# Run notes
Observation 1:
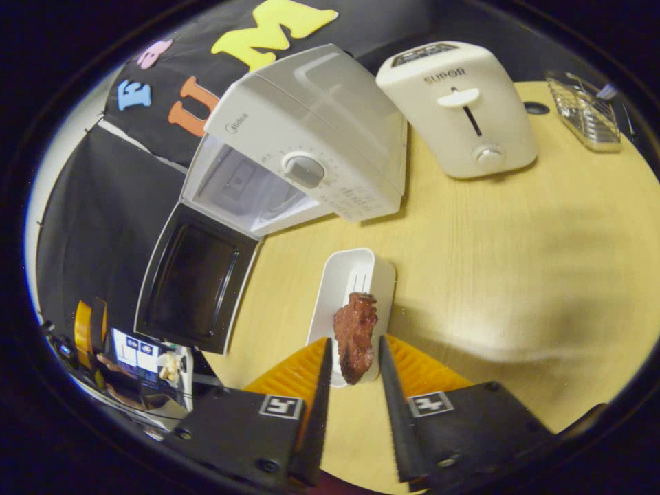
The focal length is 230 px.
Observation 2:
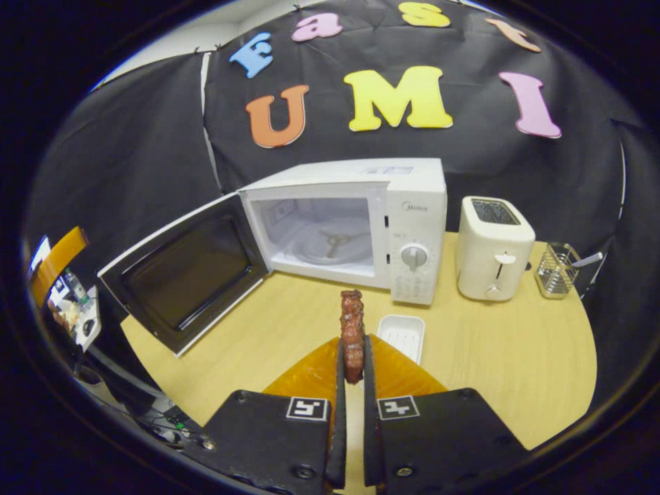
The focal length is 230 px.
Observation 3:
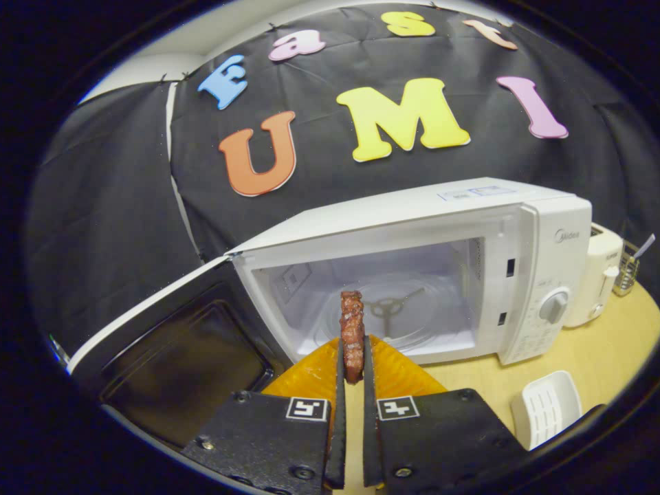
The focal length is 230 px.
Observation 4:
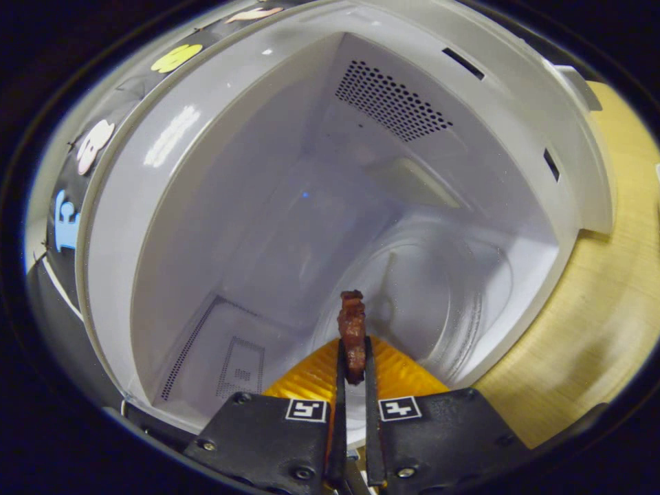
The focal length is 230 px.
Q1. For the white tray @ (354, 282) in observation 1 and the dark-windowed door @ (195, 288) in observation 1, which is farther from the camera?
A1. dark-windowed door

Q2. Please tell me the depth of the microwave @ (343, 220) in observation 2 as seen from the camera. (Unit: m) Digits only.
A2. 0.706

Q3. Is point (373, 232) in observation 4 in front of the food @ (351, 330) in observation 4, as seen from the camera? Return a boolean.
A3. False

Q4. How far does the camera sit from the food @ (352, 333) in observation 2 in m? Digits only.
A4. 0.126

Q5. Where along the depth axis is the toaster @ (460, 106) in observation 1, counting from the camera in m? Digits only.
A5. 0.120

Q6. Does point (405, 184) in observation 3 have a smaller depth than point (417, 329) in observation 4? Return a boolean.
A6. False

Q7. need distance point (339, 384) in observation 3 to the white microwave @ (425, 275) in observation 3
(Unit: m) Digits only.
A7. 0.434

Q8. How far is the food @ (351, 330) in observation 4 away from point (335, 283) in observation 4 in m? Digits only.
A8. 0.227

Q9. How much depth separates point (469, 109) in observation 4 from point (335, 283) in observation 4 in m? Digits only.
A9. 0.296

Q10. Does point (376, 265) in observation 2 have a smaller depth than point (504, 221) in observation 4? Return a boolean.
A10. False

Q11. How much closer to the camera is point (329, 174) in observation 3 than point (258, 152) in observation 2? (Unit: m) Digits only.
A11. 0.225

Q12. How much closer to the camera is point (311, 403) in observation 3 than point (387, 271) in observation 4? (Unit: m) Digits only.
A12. 0.201

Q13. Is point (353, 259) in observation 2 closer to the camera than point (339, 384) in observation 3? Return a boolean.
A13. False

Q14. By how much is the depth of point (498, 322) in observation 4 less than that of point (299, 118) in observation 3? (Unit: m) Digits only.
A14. 0.491

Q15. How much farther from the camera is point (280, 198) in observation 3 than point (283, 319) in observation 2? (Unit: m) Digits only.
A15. 0.277

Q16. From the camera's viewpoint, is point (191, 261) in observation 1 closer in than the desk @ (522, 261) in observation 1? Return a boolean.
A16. False

